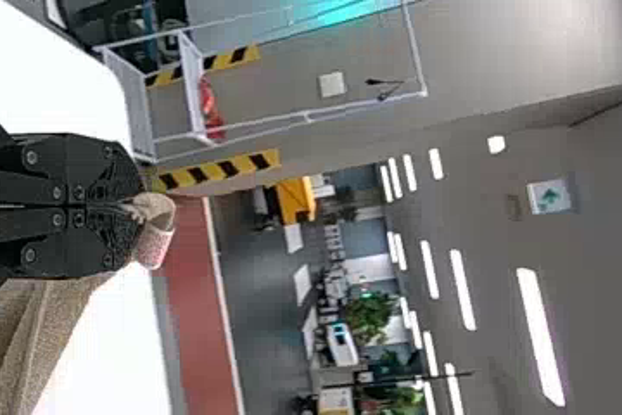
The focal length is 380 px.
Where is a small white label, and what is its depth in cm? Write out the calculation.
Location: (550, 199)
Opposite edges: (547, 182), (552, 211)
Span in the image = sqrt((552 - 547)^2 + (211 - 182)^2) = 29 px
Physical span: about 20.7 cm
Depth = focal length * physical span / span in the image = 380 * 20.7 / 29 = 271.2 cm
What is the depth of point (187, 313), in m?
2.503
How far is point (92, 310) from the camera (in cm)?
43.6
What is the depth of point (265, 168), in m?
2.139
